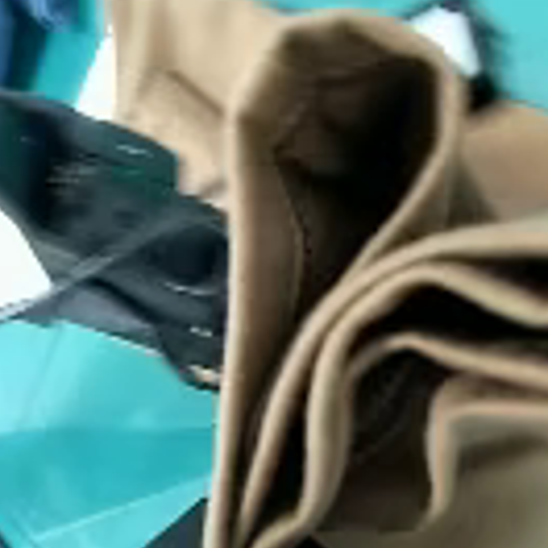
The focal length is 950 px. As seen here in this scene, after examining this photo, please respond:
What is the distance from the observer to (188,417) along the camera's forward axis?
56.0cm

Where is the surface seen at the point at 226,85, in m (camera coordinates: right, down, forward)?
(-0.027, -0.103, 0.539)

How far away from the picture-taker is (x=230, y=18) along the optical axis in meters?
0.54

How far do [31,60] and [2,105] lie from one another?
0.35 metres

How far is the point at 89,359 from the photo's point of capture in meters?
0.62

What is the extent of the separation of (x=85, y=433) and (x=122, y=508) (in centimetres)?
5.8

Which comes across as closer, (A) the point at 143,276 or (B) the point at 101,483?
(A) the point at 143,276

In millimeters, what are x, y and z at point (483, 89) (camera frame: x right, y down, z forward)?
(95, -83, 460)

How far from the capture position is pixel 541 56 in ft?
1.48

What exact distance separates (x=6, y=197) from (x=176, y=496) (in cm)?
29.2

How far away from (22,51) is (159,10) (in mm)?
156

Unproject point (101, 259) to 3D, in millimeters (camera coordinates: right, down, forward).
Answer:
(-60, -5, 329)

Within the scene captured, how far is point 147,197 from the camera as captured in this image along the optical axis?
13.42 inches

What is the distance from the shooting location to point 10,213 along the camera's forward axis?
320 millimetres

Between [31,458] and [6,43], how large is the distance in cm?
28.7

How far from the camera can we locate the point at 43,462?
0.64 m

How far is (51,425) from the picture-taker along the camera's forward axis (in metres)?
0.64

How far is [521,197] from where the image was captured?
0.43 metres

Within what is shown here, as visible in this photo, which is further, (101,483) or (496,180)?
(101,483)

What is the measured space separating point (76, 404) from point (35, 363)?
1.99 inches

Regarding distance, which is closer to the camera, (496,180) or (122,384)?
(496,180)
